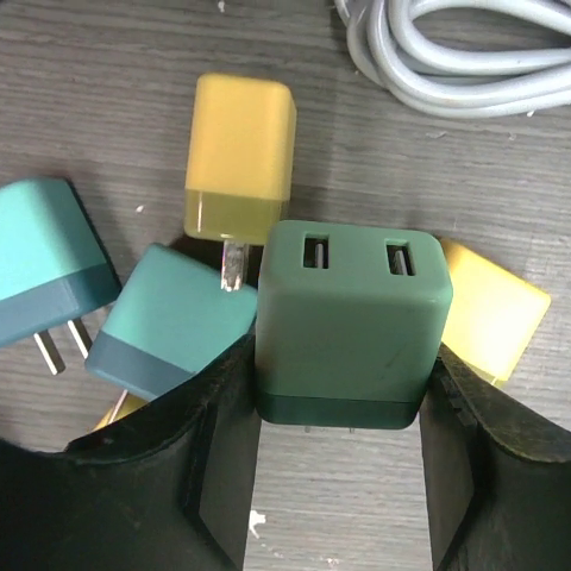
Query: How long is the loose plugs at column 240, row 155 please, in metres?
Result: ~0.061 metres
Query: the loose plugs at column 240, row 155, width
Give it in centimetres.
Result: ~2.8 centimetres
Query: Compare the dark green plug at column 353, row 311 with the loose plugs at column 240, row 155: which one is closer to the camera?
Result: The dark green plug
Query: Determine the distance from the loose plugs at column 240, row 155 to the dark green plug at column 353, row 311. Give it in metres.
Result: ~0.062 metres
